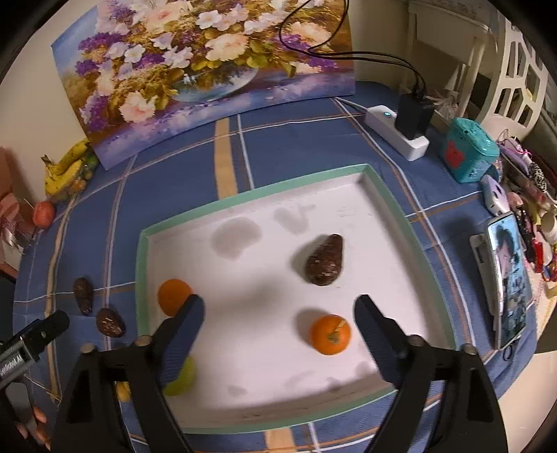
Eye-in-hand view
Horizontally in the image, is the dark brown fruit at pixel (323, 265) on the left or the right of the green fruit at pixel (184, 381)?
right
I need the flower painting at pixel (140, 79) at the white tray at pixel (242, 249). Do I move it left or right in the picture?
right
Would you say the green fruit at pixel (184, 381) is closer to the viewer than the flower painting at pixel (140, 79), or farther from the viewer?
closer
